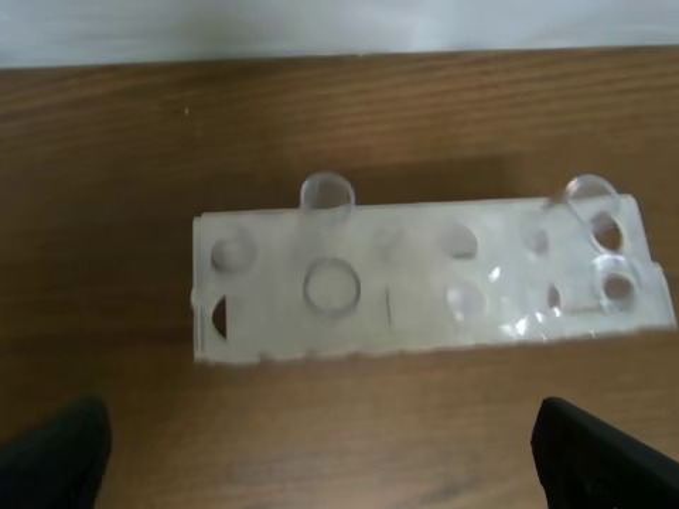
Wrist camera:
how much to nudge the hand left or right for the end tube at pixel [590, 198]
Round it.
right 0.11 metres

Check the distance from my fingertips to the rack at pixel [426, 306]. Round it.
0.09 metres

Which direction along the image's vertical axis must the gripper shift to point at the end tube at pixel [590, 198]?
up

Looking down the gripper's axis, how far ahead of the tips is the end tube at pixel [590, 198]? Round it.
0.12 metres

